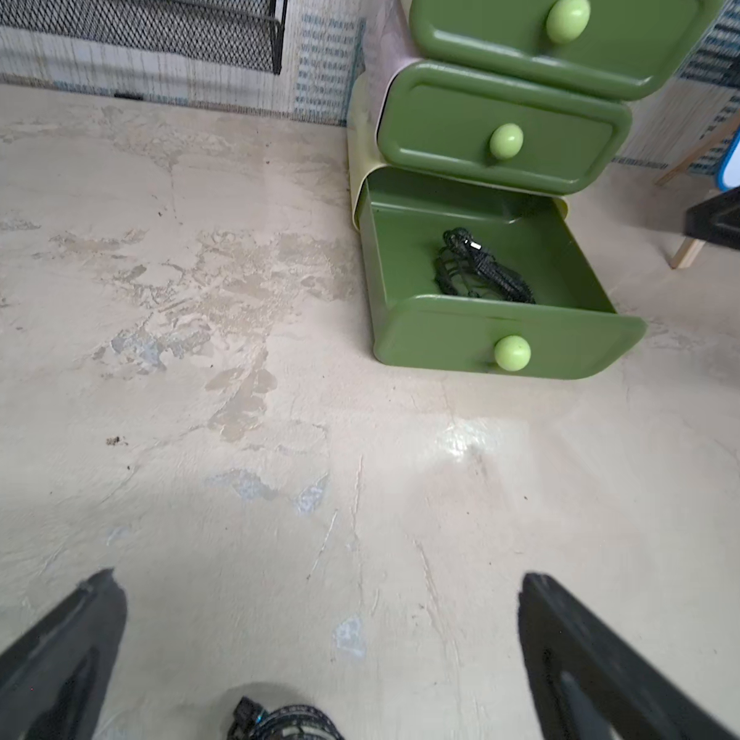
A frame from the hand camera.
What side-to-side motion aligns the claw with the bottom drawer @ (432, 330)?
Best guess: 0.075 m to the right.
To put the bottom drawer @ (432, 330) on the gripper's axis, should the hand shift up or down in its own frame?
In the gripper frame, the vertical direction toward the bottom drawer @ (432, 330) is down.
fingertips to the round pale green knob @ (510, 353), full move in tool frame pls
Move 0.132 m to the right, 0.040 m down and 0.200 m forward.
